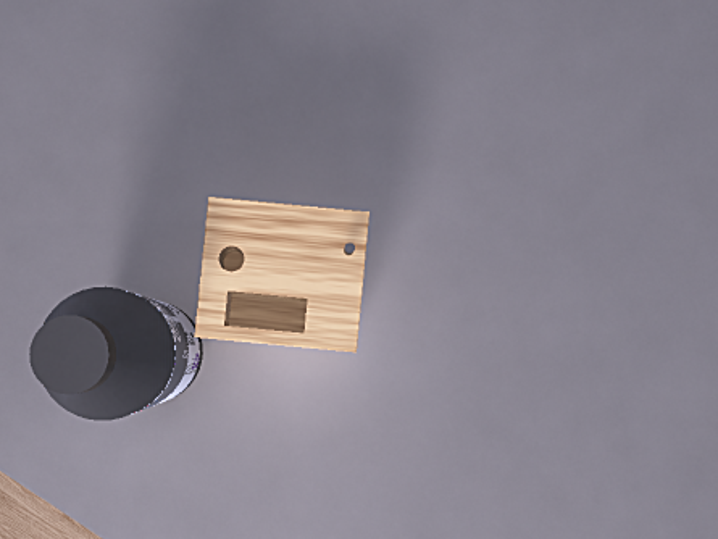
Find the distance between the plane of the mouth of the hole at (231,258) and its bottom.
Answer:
2.3 centimetres
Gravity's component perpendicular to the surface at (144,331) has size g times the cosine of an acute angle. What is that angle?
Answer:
64°
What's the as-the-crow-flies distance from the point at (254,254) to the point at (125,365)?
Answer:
10.1 centimetres
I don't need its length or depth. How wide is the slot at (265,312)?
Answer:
1.7 centimetres
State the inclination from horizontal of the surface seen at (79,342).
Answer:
0°
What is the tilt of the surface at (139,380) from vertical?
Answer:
26°
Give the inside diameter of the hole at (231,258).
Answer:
1.3 centimetres
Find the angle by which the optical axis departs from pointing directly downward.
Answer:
7°
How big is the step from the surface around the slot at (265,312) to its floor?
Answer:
2.5 centimetres
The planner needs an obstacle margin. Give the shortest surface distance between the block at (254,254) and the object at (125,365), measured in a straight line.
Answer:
0.6 centimetres
